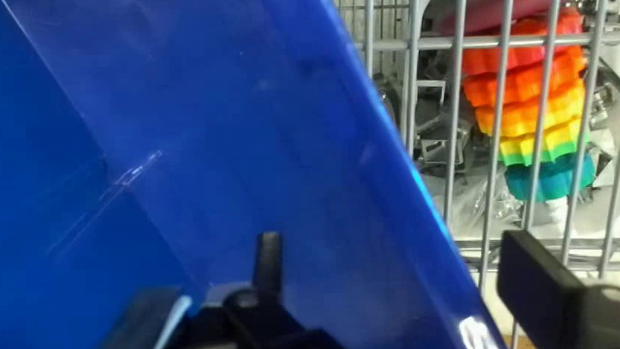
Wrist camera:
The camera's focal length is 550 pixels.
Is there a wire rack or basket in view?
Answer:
Yes, on the right.
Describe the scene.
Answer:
A large, glossy blue bin or tray fills the left and middle of the view, with dark gripper parts at the bottom edge. On the right, behind silver wire bars, a stack of rainbow-colored wavy-edged pieces sits among shiny metallic and clear items.
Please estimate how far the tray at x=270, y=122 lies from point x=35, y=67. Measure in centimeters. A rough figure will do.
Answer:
approximately 10 cm
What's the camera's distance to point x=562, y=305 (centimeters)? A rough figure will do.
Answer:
approximately 13 cm
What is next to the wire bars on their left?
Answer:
A blue bin or tray.
